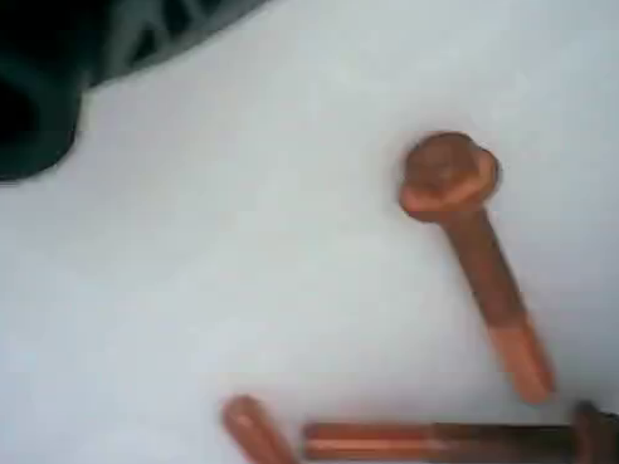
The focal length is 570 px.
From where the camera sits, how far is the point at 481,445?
134 millimetres

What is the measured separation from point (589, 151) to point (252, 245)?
2.98 inches

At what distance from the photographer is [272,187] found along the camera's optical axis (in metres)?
0.122

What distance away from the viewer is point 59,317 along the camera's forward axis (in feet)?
0.395

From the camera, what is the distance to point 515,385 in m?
0.133

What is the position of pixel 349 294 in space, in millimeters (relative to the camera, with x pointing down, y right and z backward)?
(15, 9, -131)

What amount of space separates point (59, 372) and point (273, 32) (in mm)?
86

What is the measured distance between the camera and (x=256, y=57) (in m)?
0.109

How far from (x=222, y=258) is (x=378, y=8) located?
5.9 centimetres

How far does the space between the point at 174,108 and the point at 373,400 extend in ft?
0.266

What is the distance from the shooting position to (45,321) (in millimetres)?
120

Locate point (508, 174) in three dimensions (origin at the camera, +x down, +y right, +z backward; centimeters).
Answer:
(-1.3, 4.4, -12.6)

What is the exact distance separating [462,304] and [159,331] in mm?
70

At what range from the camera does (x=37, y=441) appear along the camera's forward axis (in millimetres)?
129

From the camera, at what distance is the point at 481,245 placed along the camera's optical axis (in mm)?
122

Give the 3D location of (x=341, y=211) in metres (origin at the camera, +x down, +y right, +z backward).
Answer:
(-0.004, 0.007, -0.126)

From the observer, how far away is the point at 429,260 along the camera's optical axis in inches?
5.11
